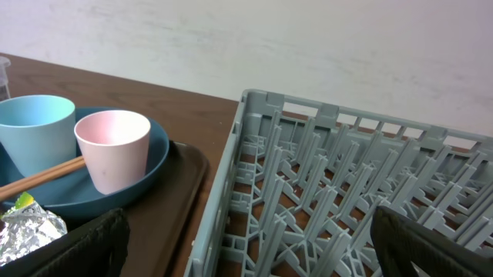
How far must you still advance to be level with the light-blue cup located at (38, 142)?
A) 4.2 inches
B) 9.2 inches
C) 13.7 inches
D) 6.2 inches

D)

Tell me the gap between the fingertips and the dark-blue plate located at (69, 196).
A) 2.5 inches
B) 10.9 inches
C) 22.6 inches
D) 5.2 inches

B)

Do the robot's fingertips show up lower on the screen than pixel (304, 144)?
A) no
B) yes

B)

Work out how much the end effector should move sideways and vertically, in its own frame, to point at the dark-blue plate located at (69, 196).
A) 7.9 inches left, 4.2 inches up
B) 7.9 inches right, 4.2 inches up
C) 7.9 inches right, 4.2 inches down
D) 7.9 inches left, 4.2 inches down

D)

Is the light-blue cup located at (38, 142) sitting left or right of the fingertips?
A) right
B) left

B)

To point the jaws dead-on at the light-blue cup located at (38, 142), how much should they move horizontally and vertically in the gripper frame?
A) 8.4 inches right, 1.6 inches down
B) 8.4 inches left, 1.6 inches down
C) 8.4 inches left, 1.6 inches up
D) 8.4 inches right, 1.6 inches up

B)

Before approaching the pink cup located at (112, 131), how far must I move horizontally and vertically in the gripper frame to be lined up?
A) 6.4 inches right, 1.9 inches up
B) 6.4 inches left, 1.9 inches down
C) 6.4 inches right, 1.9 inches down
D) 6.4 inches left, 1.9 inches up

B)

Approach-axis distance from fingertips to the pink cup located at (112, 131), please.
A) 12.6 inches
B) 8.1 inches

B)

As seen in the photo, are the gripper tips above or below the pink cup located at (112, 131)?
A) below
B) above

A)

